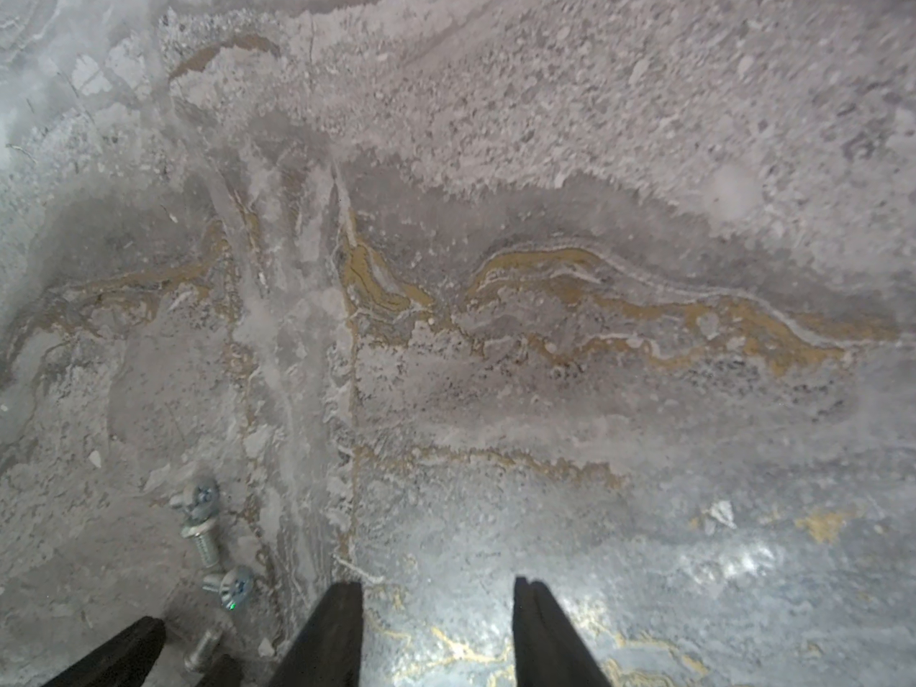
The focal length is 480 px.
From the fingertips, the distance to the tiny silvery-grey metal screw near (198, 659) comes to 12 centimeters.
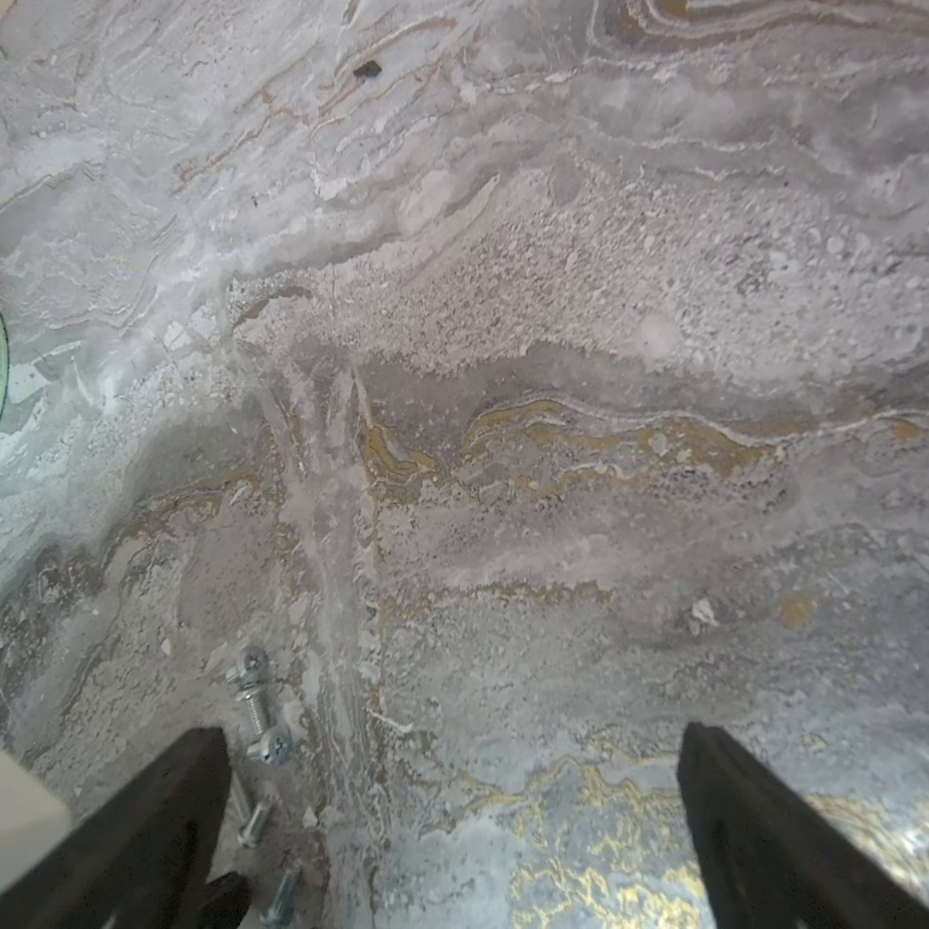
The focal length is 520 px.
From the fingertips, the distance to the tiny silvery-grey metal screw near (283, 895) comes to 14 centimeters.
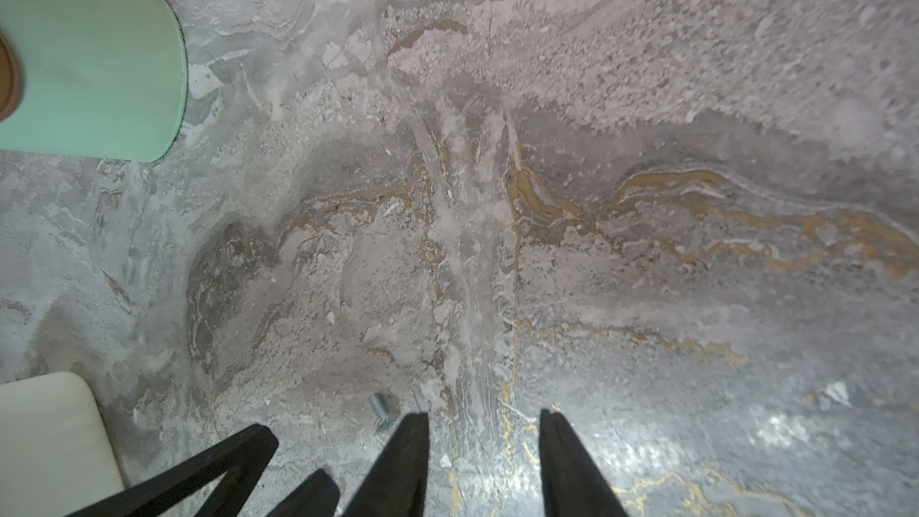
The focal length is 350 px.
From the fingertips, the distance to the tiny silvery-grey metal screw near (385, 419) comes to 10 centimeters.
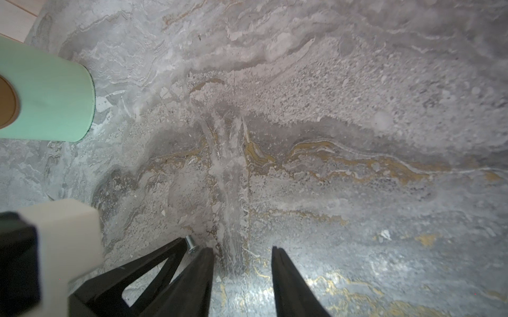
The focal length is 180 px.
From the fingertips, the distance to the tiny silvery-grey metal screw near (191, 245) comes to 11 centimeters.
